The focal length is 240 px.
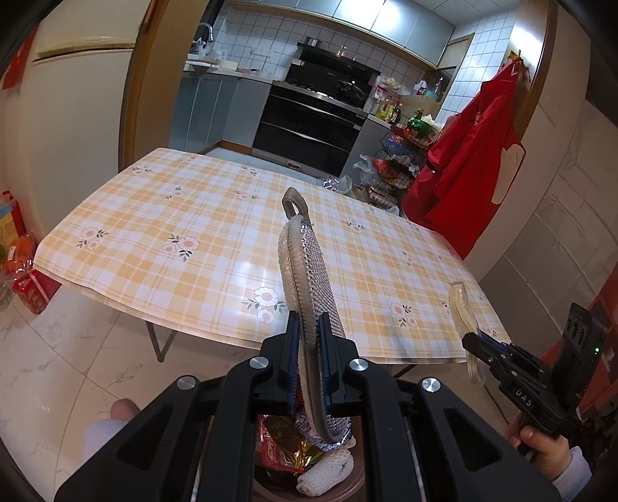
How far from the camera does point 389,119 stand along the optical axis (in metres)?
1.882

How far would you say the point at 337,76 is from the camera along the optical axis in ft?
6.371

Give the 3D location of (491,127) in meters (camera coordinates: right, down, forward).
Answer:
(0.725, -0.511, 0.621)

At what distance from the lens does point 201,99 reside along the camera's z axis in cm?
128.7

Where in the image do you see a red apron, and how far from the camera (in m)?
(471, 162), 0.720 m

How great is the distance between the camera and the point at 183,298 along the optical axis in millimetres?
312

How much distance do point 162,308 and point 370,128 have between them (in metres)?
2.173

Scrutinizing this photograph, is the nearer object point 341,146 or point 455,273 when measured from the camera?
point 455,273

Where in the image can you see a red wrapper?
(278,444)

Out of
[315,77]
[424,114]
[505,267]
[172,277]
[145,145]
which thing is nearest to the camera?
[172,277]

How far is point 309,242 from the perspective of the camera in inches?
5.74

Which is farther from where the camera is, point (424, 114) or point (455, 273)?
point (424, 114)

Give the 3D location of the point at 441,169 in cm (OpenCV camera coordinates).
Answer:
(59.4, -38.6, 88.6)

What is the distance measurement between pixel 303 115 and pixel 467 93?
1427mm

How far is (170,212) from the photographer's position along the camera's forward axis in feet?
1.423

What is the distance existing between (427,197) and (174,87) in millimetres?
1368

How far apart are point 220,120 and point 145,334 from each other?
1903mm

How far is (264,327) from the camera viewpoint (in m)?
0.330

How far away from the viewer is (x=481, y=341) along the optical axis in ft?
0.585
